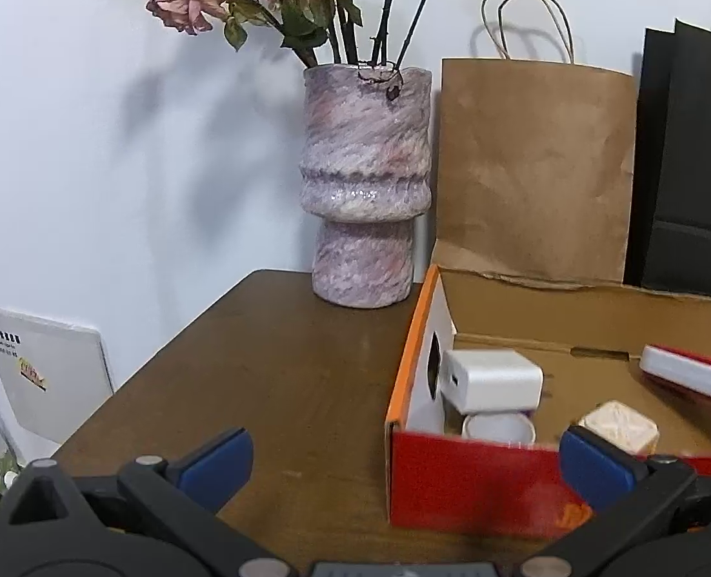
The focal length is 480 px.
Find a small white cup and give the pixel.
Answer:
(499, 429)

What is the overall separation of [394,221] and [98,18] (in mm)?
555

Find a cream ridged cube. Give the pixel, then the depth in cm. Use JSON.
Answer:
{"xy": [620, 424], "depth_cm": 25.1}

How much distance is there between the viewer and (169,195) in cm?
62.8

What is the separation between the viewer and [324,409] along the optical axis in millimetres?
330

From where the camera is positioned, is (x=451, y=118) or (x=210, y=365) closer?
(x=210, y=365)

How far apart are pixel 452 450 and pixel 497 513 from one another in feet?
0.159

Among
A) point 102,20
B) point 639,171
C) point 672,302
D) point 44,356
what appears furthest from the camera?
point 44,356

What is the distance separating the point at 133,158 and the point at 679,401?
2.338 ft

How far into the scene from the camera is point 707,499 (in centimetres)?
7.0

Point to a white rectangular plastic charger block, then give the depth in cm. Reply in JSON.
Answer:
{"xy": [491, 380], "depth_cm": 27.1}

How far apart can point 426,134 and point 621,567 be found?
43.6 cm

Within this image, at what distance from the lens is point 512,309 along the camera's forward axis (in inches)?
15.81

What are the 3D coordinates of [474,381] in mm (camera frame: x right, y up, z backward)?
(69, -54, -269)

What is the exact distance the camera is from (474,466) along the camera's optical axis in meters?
0.199

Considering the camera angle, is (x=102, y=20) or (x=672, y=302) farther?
(x=102, y=20)

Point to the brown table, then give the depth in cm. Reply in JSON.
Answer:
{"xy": [294, 347], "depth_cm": 41.2}

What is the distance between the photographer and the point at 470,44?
0.467m

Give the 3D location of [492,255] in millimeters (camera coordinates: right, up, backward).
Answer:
(139, 34, -478)

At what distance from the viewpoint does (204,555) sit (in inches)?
2.45

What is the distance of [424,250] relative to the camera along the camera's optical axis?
0.549 meters
